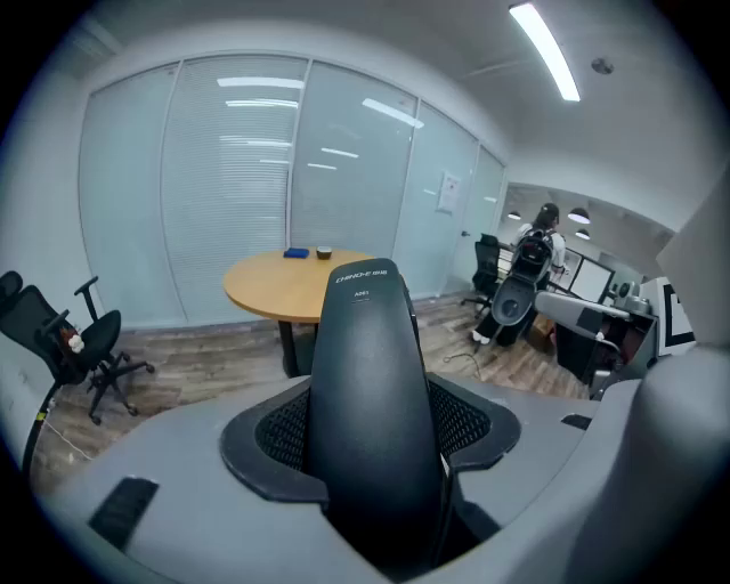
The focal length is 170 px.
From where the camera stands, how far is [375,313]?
87 mm

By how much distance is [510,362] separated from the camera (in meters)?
1.38

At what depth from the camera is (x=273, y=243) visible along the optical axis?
1287 millimetres

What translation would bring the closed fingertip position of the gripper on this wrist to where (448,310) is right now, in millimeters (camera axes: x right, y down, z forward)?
(1077, 212, 2072)

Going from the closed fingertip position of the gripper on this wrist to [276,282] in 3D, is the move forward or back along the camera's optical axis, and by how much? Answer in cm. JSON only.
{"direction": "forward", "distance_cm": 59.3}

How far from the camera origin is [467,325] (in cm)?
191.6

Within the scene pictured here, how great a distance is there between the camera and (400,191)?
155.4 centimetres

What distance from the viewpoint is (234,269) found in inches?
30.02

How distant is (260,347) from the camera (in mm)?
1237

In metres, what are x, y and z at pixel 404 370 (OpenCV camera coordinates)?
(0.014, 0.032, 0.064)

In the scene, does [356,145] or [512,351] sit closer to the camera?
[356,145]

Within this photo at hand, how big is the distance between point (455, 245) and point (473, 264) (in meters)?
0.73

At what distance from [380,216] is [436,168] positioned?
0.88 metres

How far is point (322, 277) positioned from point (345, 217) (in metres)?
0.87

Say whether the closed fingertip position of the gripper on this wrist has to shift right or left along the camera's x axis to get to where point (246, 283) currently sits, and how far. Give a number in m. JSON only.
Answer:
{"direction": "left", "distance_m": 0.529}

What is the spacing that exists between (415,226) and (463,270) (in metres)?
1.37

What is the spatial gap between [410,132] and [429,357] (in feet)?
6.92

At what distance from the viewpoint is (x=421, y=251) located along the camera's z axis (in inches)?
79.96

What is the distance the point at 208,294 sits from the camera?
1186 millimetres

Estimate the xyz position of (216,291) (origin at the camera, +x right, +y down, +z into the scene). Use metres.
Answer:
(-1.321, 0.003, 1.212)

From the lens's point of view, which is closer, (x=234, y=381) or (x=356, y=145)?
(x=234, y=381)

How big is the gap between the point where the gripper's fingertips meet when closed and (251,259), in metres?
1.12

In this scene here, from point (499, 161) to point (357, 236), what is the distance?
2.63 meters

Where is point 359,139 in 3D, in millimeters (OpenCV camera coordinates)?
(-69, -1277, 1173)

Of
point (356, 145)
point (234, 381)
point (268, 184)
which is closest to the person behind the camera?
point (234, 381)

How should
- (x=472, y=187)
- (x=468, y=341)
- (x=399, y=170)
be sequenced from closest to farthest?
(x=399, y=170)
(x=468, y=341)
(x=472, y=187)

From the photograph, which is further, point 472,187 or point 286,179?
point 472,187
